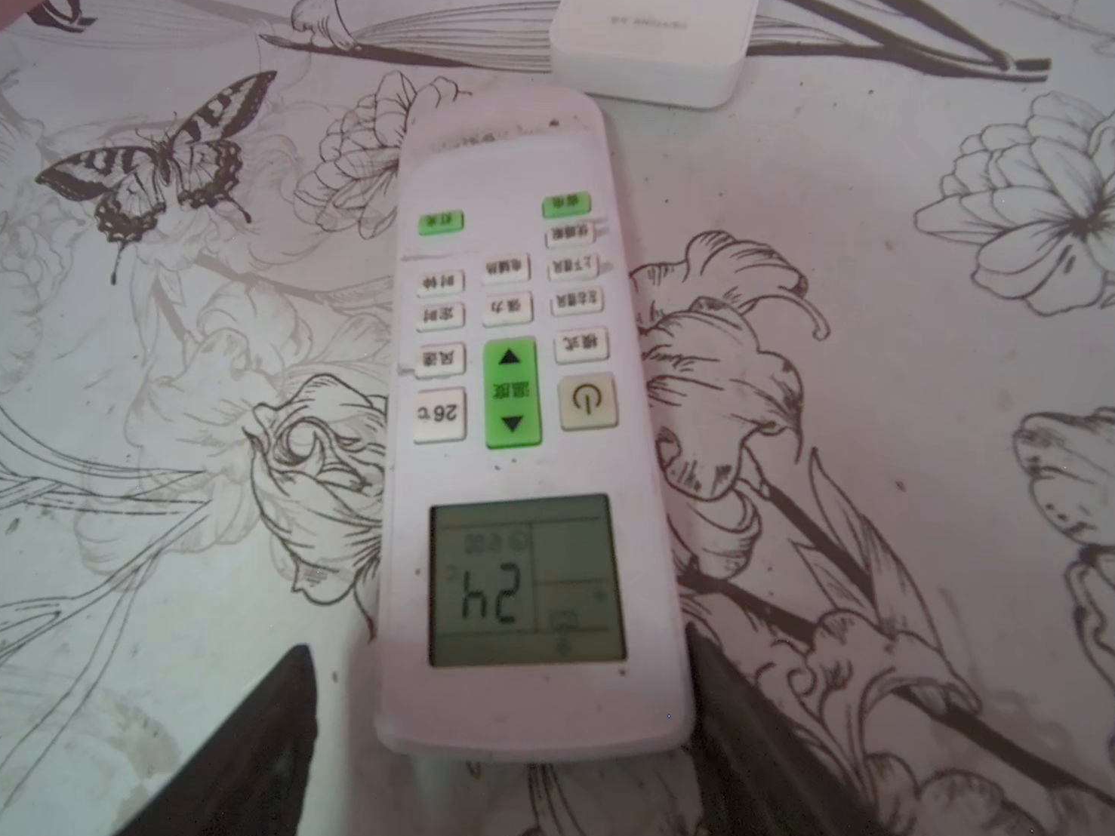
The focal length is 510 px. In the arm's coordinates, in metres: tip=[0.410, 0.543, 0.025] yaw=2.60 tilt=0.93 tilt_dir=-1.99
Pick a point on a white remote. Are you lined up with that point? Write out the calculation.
White remote: at (532, 637)
Spot straight below the gripper: (491, 674)
Gap right in the picture ~ 0.008 m
Gap up in the picture ~ 0.006 m
Picture right, in the arm's axes = (cos(yaw), sin(yaw)) = (cos(2.60), sin(2.60)) = (-0.857, 0.516)
Picture up, in the arm's axes = (-sin(yaw), cos(yaw)) = (-0.516, -0.857)
Move = gap right * picture right + gap up * picture up = 0.008 * (-0.857, 0.516) + 0.006 * (-0.516, -0.857) = (-0.010, -0.001) m
New position = tip + move = (0.410, 0.543) + (-0.010, -0.001) = (0.400, 0.542) m
Length of the move = sqrt((-0.010)**2 + (-0.001)**2) = 0.010 m
Lined up (within 0.02 m)? 0.010 < 0.02, so yes
